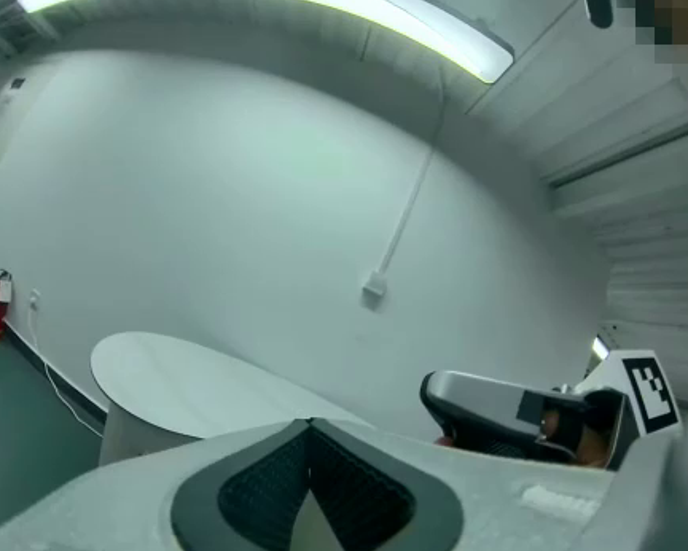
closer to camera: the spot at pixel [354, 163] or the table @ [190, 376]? The table @ [190, 376], it seems.
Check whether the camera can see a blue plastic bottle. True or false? false
